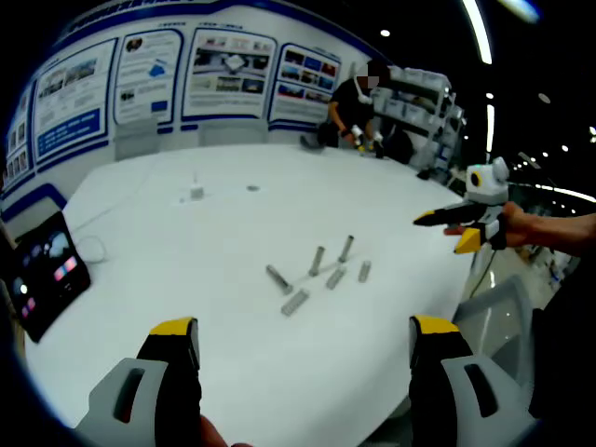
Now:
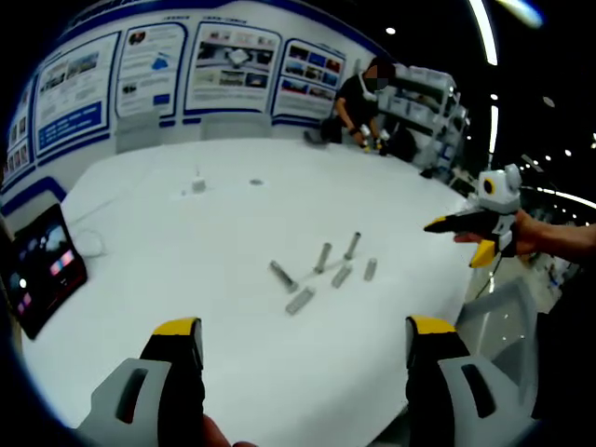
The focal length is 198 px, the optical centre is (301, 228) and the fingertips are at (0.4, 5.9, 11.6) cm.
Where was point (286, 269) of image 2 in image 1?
[282, 272]
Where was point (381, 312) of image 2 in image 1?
[375, 312]
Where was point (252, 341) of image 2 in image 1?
[249, 341]
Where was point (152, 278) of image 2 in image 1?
[151, 282]
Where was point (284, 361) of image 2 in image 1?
[280, 361]
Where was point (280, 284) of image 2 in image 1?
[276, 287]
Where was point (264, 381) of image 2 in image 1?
[261, 380]
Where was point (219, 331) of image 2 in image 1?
[217, 333]
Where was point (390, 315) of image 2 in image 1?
[387, 315]
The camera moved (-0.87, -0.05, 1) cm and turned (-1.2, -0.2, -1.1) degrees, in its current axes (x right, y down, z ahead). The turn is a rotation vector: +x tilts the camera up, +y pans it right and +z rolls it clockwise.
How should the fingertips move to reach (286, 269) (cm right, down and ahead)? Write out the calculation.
Match in image 1: (282, 272)
Lens distortion: small
With the camera's turn undone = (282, 272) rotated by (1.2, 0.2, 1.1) degrees = (282, 267)
Disparity in x = 282 - 286 = -4 px, too small to triangulate
Depth: about 31.5 cm
Right of the camera: about -2.3 cm
Down from the camera: about 6.7 cm
Offset = (right, down, depth) - fingertips = (-2.3, 6.7, 31.5) - (0.4, 5.9, 11.6) = (-2.7, 0.8, 19.9) cm
Would closing now pinch that exact spot? no
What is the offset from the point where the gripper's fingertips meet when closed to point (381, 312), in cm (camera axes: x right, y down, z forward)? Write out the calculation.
Match in image 1: (375, 312)
Lens distortion: too large to triangulate
Depth: about 27.5 cm
Right of the camera: about 12.7 cm
Down from the camera: about 13.3 cm
Offset = (right, down, depth) - fingertips = (12.7, 13.3, 27.5) - (0.4, 5.9, 11.6) = (12.3, 7.4, 15.9) cm
Would closing now pinch that exact spot? no
